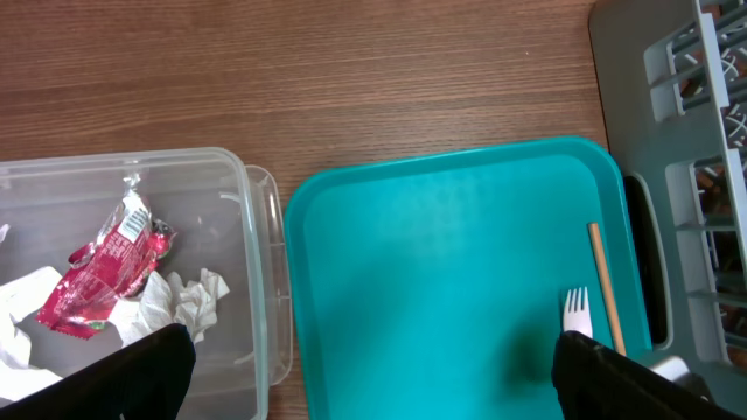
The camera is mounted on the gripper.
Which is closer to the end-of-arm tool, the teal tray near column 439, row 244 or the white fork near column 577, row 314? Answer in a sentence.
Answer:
Closest is the teal tray.
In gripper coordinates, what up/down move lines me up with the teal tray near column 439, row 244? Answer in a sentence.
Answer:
The TCP, moving up or down in the tool frame to center on the teal tray near column 439, row 244, needs to go 4.2 inches down.
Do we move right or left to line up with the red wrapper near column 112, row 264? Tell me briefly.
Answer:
Should be left.
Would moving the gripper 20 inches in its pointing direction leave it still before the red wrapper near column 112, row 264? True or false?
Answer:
False
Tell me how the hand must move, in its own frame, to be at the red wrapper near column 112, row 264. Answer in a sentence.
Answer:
Move the gripper 8.1 inches left, 3.8 inches down and 6.9 inches forward.
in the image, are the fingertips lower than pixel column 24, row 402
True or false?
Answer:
False.
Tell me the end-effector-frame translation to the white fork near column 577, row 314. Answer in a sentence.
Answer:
The hand-frame displacement from the fingertips to the white fork near column 577, row 314 is 7.1 inches right, 6.2 inches down and 7.5 inches forward.
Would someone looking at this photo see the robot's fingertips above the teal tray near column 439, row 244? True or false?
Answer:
False.
